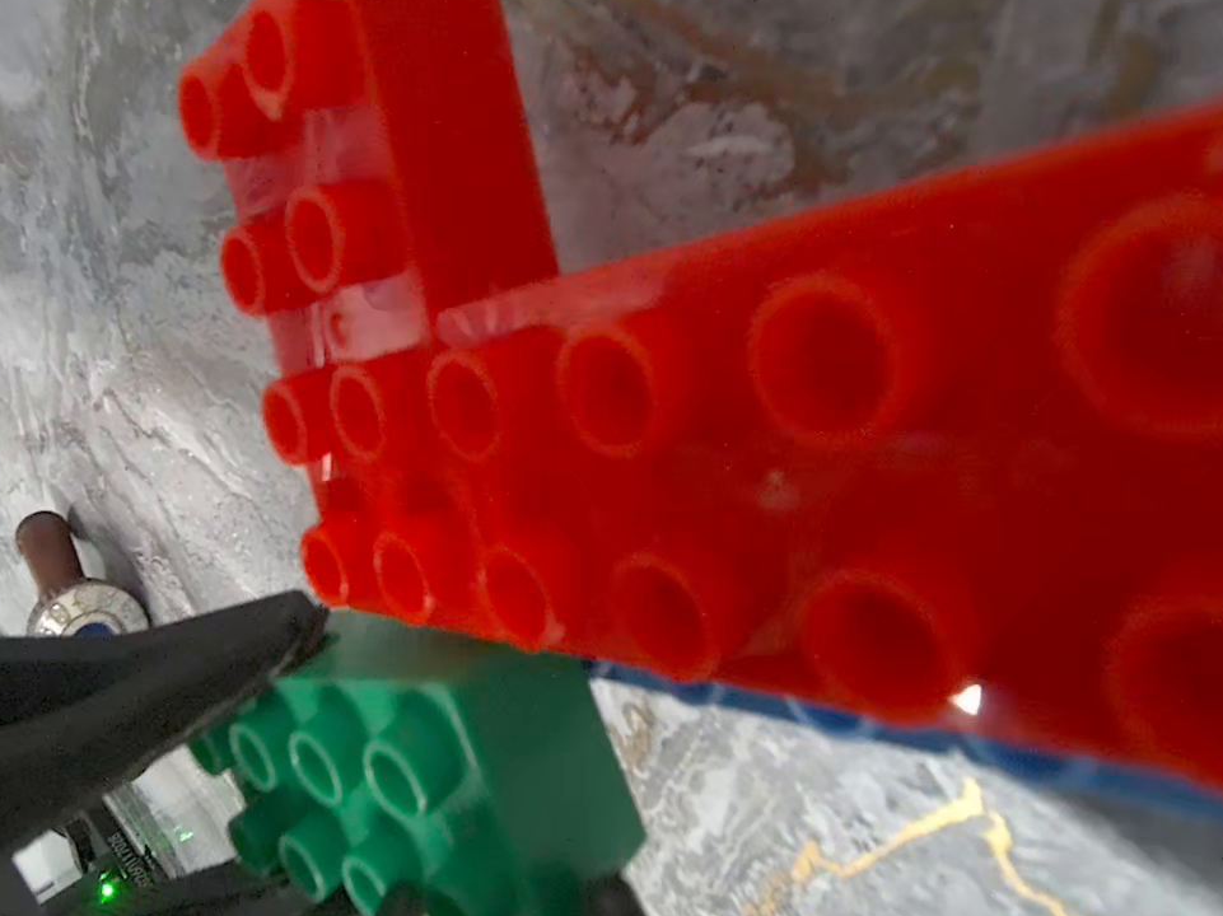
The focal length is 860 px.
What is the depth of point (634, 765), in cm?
13.8
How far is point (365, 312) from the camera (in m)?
0.09
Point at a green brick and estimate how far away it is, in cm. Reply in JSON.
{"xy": [426, 765], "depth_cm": 9.5}
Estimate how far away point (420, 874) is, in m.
0.10
